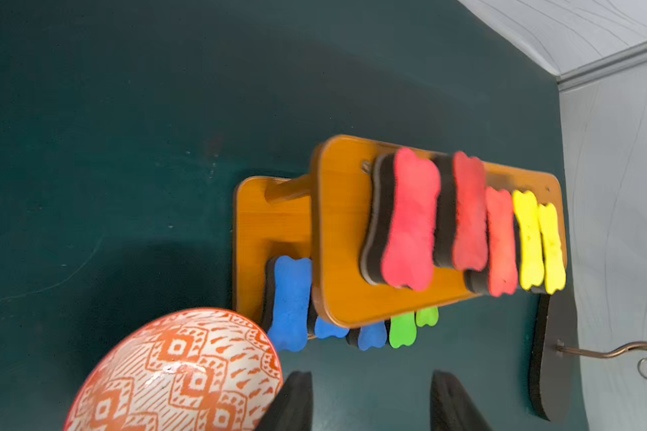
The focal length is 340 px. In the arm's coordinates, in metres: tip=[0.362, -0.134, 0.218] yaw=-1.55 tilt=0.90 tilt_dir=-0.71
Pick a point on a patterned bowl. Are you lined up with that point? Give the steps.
Patterned bowl: at (173, 400)
Where the gripper would land if lowered vertically: (214, 319)
Error right in the picture: about -0.013 m
Error up in the picture: about -0.054 m
Picture right, in the arm's axes = (cos(yaw), sin(yaw)) = (cos(-1.55), sin(-1.55)) = (0.021, -1.000)
Picture up, in the arm's axes = (-sin(yaw), cos(yaw)) = (1.000, 0.021)
Move = error right * picture right + error up * picture up = -0.013 * (0.021, -1.000) + (-0.054) * (1.000, 0.021) = (-0.054, 0.012) m
Target = tip + move = (0.362, -0.134) + (-0.054, 0.012) = (0.308, -0.122) m
Distance to move = sqrt((-0.054)^2 + 0.012^2) = 0.055 m
Lined up (within 0.02 m)? 0.055 >= 0.02, so no
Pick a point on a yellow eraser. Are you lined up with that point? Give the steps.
Yellow eraser: at (523, 198)
Where the gripper would land if lowered vertically: (214, 319)
Error right in the picture: about 0.191 m
Error up in the picture: about 0.078 m
Picture right, in the arm's axes = (cos(yaw), sin(yaw)) = (cos(-1.55), sin(-1.55)) = (0.021, -1.000)
Picture up, in the arm's axes = (-sin(yaw), cos(yaw)) = (1.000, 0.021)
Move = error right * picture right + error up * picture up = 0.191 * (0.021, -1.000) + 0.078 * (1.000, 0.021) = (0.082, -0.189) m
Target = tip + move = (0.362, -0.134) + (0.082, -0.189) = (0.444, -0.323) m
Distance to move = sqrt(0.082^2 + (-0.189)^2) = 0.206 m
Lined up (within 0.02 m)? 0.206 >= 0.02, so no
